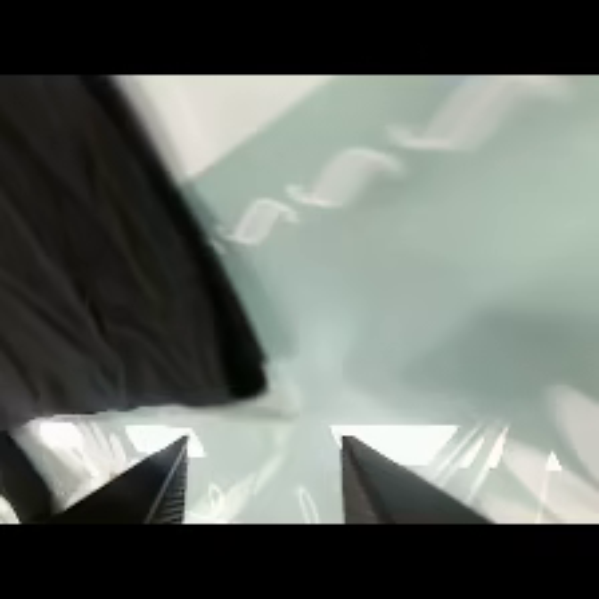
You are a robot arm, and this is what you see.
(1) How far back from the lens is the point at x=343, y=407? (Unit: centimeters)
Solution: 19.7 cm.
(2) If I drew a straight line from the point at x=525, y=332 to the point at x=290, y=348, how long would it be? (Unit: centimeters)
Solution: 8.0 cm.
(3) Taking depth into account, what's the distance between the point at x=471, y=124 and the point at x=282, y=161? (Unit: centimeters)
Solution: 5.4 cm.
(4) Out of the point at x=258, y=188 and the point at x=485, y=263, which one is the farther away?
Solution: The point at x=258, y=188.
(5) Depth reading at the point at x=282, y=161? (Unit: centimeters)
Solution: 15.9 cm.
